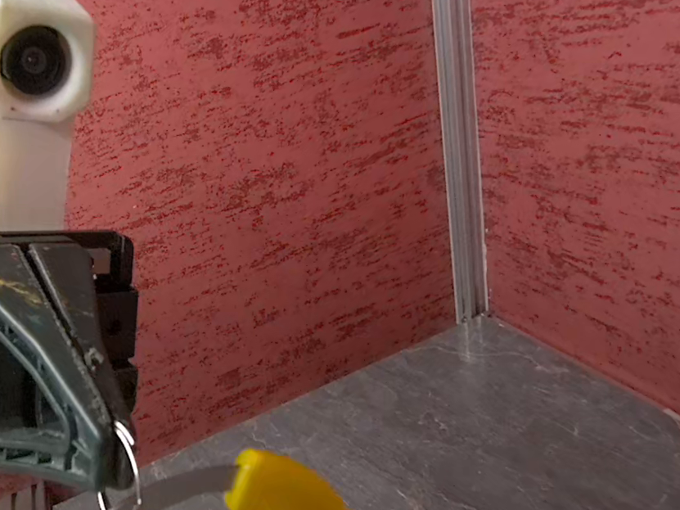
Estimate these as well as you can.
how far away is the spot at pixel 492,496 from the camera in this shot
The camera's distance to the spot at pixel 492,496 comes out to 26.0 in.
depth from camera for the spot at pixel 587,56
The distance from the camera to the spot at pixel 587,56 is 27.9 in.
ok so the spot at pixel 474,146 and the spot at pixel 666,2, which one is further away from the camera in this shot
Of the pair the spot at pixel 474,146 and the spot at pixel 666,2, the one farther out is the spot at pixel 474,146.
Along the viewing direction, how far away is the spot at pixel 520,65?
The spot at pixel 520,65 sits 31.1 in from the camera.
How far off is the spot at pixel 520,65 from the spot at pixel 474,146?
Measured in 3D, the distance from the spot at pixel 474,146 to the spot at pixel 520,65 is 5.3 in.
depth of the spot at pixel 392,213
From the lens, the spot at pixel 392,213 is about 35.2 in away.
What's the depth of the spot at pixel 308,207 in this frame?
The camera sees the spot at pixel 308,207 at a depth of 32.1 in.
